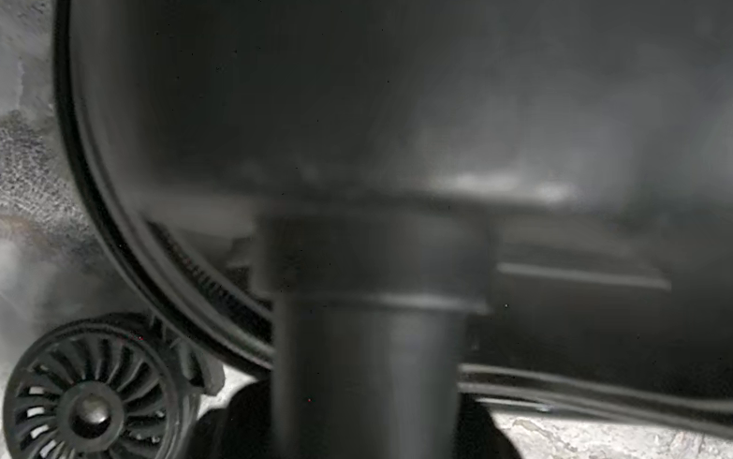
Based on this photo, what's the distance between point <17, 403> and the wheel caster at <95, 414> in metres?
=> 0.022
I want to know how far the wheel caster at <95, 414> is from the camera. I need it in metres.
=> 0.180
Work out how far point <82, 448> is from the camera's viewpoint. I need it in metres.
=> 0.177
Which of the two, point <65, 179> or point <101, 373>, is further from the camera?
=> point <65, 179>
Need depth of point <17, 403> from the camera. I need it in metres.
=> 0.177
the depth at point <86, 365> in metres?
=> 0.180
